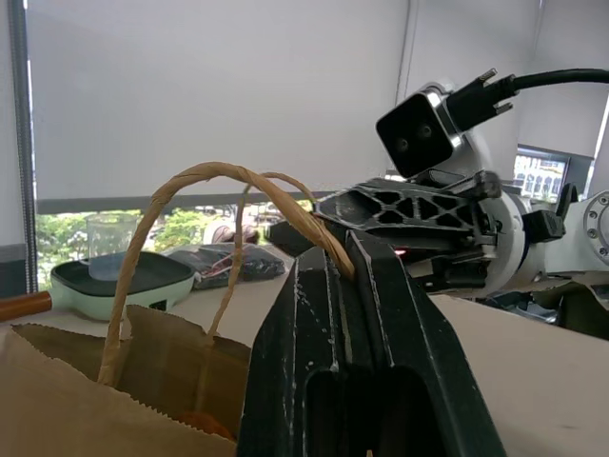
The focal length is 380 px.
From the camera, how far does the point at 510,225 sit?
180 millimetres

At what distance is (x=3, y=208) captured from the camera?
0.58 m

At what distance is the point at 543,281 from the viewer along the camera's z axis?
221 mm

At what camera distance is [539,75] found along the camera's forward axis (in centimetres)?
16.8

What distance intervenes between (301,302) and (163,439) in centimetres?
10.2

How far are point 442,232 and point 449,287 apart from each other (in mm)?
36

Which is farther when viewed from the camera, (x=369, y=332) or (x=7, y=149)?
(x=7, y=149)

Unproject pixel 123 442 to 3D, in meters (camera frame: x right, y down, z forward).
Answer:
(-0.066, 0.077, 0.134)

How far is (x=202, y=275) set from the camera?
0.63 meters

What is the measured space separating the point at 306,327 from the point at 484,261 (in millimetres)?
147

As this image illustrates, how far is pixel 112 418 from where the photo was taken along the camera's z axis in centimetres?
13.5

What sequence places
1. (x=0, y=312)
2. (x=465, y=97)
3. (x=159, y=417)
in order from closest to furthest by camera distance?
1. (x=159, y=417)
2. (x=465, y=97)
3. (x=0, y=312)

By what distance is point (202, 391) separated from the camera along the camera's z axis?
25.0 cm

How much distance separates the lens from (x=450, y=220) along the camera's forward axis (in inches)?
6.13

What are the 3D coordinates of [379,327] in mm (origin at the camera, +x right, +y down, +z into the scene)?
(12, 16, 61)

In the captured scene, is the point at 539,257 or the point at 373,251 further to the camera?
the point at 539,257

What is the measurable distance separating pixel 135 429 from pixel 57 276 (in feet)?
1.58

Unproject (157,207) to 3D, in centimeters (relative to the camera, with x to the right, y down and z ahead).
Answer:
(-5.1, -0.8, 13.0)

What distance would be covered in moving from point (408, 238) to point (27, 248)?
0.70m

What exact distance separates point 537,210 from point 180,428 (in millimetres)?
193

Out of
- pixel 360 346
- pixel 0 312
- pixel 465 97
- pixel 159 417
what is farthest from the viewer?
pixel 0 312

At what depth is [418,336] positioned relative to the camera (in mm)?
60
